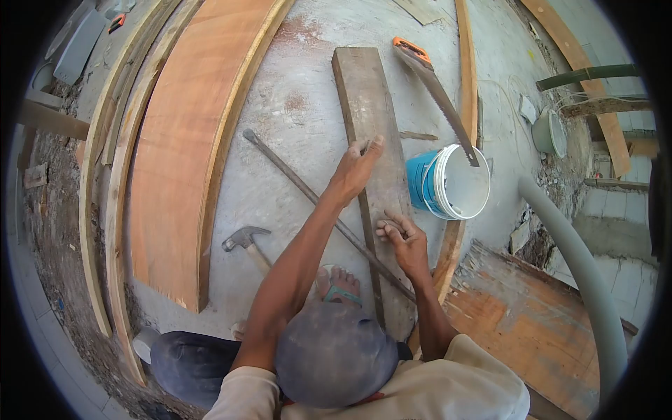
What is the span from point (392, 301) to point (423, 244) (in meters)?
0.23

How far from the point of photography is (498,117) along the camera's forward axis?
2.160ft

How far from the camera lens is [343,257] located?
0.57 metres

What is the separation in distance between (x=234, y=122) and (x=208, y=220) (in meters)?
0.25

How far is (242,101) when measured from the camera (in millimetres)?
457

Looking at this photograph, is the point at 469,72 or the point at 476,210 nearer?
the point at 476,210

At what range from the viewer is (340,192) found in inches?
13.42

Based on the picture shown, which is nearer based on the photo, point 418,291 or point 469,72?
point 418,291

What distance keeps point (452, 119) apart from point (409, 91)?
8.63 inches

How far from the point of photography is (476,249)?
0.64 metres

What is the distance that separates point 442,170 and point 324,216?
0.888ft

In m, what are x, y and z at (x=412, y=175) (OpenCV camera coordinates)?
(0.191, -0.085, 0.521)

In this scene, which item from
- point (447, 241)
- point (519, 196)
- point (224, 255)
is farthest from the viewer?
point (519, 196)

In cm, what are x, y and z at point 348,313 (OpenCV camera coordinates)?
(1.3, 11.6, 22.1)

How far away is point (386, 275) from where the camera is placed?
0.51 m

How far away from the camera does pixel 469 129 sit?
1.814 ft

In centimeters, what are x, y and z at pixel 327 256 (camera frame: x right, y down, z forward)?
(-2.6, 13.0, 57.5)

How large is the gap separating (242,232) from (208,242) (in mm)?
101

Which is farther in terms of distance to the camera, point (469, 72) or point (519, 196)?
point (519, 196)

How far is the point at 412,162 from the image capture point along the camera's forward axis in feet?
1.72

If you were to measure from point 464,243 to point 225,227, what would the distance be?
78.7 cm

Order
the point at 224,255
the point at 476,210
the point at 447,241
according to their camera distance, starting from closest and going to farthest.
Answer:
1. the point at 476,210
2. the point at 224,255
3. the point at 447,241

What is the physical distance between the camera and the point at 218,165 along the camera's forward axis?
0.44 metres
